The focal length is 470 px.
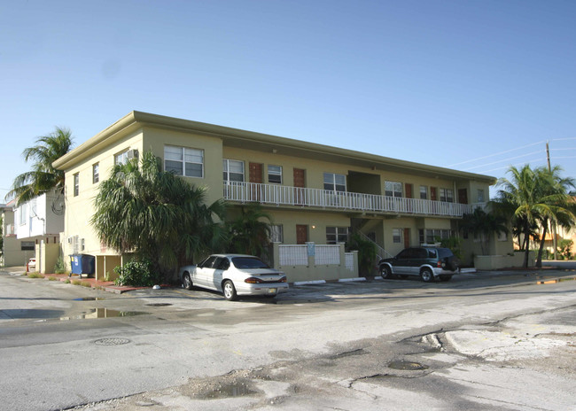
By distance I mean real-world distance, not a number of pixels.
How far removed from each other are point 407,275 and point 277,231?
24.0ft

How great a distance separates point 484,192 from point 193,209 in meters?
26.8

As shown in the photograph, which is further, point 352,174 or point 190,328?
point 352,174

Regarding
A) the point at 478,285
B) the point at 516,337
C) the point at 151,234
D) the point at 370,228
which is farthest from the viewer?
the point at 370,228

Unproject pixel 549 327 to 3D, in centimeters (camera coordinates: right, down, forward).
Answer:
(574, 267, 1035)

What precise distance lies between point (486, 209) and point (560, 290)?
53.7ft

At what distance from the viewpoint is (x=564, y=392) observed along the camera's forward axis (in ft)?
19.1

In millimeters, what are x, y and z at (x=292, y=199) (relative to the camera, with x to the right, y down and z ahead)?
(249, -294, 24125)

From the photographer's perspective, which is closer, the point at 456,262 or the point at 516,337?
the point at 516,337

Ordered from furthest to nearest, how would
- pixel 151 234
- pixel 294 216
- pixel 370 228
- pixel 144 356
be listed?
1. pixel 370 228
2. pixel 294 216
3. pixel 151 234
4. pixel 144 356

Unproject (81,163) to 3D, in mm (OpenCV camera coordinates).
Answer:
(-11015, -2250, 25266)

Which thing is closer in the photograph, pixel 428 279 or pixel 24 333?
pixel 24 333

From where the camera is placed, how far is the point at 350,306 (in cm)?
1441

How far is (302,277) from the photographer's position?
72.3ft

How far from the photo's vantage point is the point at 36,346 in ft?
26.0

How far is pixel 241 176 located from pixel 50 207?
43.0 ft

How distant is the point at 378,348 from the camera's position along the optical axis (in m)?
8.23

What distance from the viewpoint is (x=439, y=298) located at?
54.2ft

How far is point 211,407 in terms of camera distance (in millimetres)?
5199

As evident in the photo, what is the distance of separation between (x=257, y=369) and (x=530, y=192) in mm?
30643

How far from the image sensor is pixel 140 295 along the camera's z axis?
16562 mm

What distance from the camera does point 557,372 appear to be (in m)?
6.79

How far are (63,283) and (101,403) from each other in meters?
18.6
